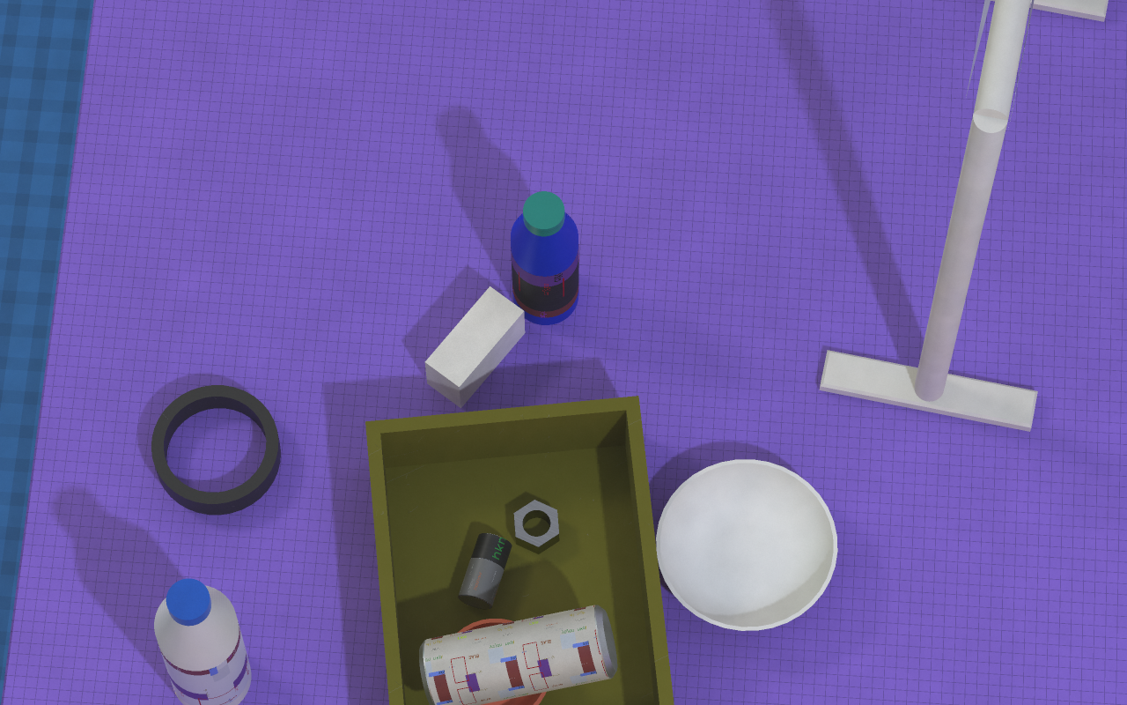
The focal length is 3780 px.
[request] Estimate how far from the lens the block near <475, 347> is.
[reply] From the lens, the block near <475, 347> is about 2.81 metres away.
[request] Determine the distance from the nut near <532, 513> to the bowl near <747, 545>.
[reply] The actual distance between the nut near <532, 513> and the bowl near <747, 545> is close to 0.16 metres.
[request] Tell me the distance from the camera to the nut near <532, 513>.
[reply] The depth of the nut near <532, 513> is 2.79 metres.
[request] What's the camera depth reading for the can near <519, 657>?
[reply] The depth at the can near <519, 657> is 2.66 metres.
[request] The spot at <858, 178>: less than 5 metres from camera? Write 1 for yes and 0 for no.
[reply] 1
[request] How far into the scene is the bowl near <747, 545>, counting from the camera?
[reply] In camera coordinates, the bowl near <747, 545> has a depth of 2.79 metres.
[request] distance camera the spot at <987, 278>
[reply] The distance between the lens and the spot at <987, 278> is 2.87 metres.
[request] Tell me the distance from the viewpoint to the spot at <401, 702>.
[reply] The camera is separated from the spot at <401, 702> by 2.67 metres.
